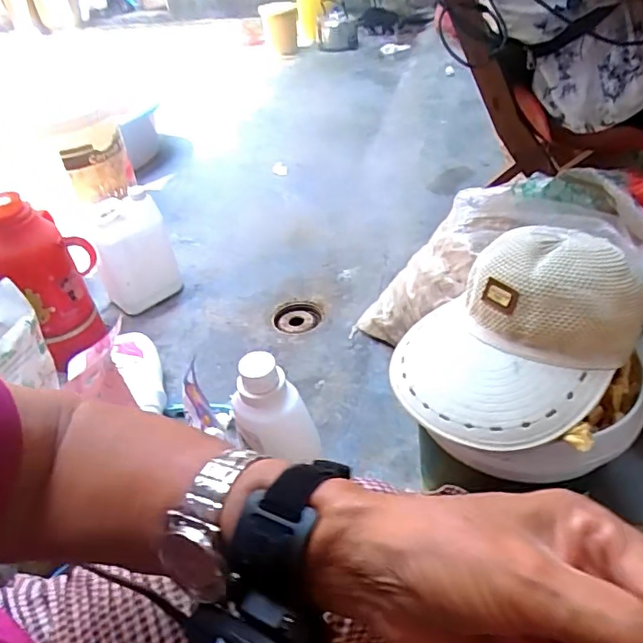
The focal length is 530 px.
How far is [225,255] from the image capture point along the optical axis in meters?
1.465

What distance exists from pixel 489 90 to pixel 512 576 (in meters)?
0.925

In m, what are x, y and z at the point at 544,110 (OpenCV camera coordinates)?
(0.387, -0.367, 0.927)

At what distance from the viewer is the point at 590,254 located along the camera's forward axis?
54.9 centimetres

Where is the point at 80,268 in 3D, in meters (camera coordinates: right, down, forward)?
(-0.533, -0.117, 1.182)

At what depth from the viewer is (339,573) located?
20.8 cm

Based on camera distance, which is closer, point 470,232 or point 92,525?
point 92,525

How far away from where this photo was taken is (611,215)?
0.895m

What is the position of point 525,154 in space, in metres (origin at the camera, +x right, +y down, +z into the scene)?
(0.399, -0.327, 1.044)

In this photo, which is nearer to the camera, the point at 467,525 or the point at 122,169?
the point at 467,525

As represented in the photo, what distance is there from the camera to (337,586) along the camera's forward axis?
8.30 inches

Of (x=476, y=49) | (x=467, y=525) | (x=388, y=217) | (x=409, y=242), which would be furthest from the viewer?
(x=388, y=217)

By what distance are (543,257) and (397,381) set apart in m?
0.209

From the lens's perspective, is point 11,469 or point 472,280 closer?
point 11,469

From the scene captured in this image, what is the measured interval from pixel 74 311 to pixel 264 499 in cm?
100.7

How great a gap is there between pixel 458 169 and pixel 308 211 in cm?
45.3

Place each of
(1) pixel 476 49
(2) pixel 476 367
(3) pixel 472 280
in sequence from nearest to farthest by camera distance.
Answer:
(2) pixel 476 367 → (3) pixel 472 280 → (1) pixel 476 49

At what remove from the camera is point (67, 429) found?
0.283 m

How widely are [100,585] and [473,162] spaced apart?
4.705 ft

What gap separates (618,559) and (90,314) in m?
1.130

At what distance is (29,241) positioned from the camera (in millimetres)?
992

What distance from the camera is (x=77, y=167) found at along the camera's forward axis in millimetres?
1437

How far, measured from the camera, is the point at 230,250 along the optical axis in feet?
4.895
